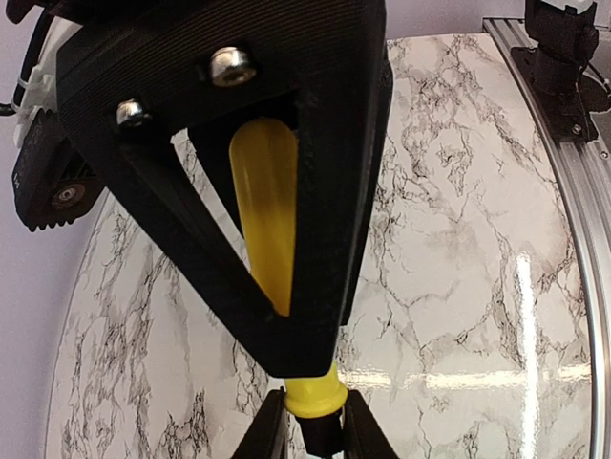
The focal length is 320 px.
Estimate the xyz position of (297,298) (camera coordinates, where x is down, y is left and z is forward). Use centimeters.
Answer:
(1.2, 0.3, 6.1)

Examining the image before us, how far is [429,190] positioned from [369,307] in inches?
5.49

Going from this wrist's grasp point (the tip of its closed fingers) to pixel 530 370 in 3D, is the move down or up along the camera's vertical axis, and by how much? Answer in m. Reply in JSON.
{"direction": "down", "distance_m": 0.063}

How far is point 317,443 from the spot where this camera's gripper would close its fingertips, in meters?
0.014

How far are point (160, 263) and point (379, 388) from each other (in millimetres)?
316

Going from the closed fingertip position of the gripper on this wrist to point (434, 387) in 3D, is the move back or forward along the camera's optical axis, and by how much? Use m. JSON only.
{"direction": "forward", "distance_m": 0.149}

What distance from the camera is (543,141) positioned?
0.307 meters

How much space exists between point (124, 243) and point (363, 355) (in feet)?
1.298

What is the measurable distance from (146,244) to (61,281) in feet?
0.697

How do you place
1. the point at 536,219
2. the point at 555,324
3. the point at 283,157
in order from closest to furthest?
the point at 283,157, the point at 555,324, the point at 536,219

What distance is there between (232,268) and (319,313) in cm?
2.0

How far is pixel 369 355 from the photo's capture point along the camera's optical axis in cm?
27.3

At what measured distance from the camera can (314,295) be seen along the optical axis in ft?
0.196

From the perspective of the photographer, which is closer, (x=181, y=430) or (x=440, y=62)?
(x=181, y=430)

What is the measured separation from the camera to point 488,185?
308 mm

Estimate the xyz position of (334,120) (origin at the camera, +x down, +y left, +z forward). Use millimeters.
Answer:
(-17, -3, 45)

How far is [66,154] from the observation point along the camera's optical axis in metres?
0.081

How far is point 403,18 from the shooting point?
46.2 cm

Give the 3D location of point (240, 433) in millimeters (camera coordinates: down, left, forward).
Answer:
(194, 70, 272)

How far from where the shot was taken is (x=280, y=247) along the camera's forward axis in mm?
78

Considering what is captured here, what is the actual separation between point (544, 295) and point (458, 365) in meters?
0.105

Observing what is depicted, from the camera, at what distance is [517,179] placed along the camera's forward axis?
299 mm

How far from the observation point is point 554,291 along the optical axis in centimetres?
23.9

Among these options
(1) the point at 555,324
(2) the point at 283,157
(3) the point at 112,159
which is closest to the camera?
(3) the point at 112,159

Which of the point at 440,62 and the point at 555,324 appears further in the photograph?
the point at 440,62

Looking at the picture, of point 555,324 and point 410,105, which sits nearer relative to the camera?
point 555,324

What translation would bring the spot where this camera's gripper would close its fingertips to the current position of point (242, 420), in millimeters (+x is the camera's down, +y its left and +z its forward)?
(127, 68, 184)
